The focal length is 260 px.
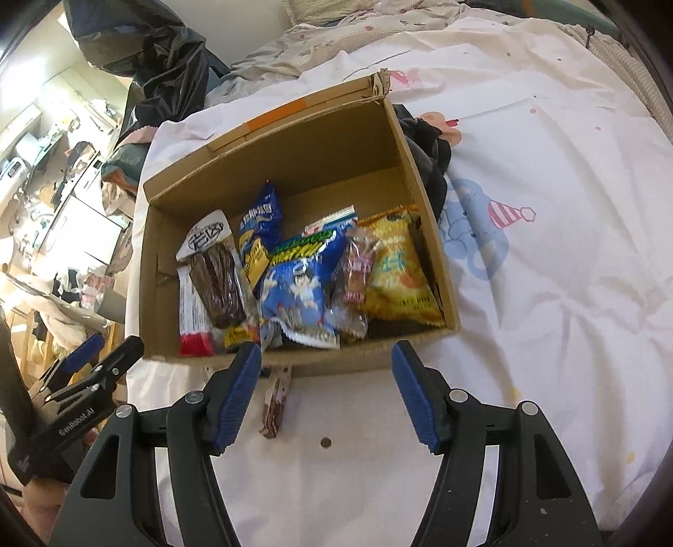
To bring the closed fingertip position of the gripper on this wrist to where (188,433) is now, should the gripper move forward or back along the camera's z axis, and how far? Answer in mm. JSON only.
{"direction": "back", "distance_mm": 75}

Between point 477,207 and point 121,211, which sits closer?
point 477,207

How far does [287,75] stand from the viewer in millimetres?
630

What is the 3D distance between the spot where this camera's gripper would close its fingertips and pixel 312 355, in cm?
3.8

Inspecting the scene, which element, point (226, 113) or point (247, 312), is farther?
point (226, 113)

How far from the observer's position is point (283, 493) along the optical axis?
18.6cm

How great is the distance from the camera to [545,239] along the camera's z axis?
17.6cm

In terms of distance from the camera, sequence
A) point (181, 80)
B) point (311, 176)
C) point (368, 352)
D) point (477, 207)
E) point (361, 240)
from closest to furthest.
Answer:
point (368, 352)
point (361, 240)
point (477, 207)
point (311, 176)
point (181, 80)

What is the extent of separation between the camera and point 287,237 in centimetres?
28.4

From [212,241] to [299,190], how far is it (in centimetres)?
11.3

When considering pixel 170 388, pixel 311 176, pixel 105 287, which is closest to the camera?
pixel 311 176

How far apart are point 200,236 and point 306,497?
28.8 centimetres

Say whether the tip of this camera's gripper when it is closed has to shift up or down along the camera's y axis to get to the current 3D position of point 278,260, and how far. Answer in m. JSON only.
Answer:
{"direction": "up", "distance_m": 0.053}

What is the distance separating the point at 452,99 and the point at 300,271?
0.367 meters

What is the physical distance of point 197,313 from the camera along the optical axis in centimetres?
23.6

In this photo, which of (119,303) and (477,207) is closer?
(477,207)

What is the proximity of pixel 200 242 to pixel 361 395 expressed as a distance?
225 mm

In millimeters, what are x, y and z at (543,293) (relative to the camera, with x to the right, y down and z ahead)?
(188, 11, 166)

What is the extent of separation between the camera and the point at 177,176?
0.299 metres

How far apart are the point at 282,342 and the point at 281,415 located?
0.078 meters

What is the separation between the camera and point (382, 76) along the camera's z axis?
177mm

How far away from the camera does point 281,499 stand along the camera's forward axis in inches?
7.21

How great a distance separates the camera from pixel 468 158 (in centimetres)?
24.8

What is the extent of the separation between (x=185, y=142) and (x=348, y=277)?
58.2cm

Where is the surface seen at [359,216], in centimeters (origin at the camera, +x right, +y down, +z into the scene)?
(3.5, -6.6, 26.1)

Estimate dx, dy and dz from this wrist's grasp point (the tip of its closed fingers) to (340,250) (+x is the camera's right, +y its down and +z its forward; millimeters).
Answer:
(9, -58, 60)

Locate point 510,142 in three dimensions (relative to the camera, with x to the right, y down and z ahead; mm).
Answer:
(223, -167, 221)
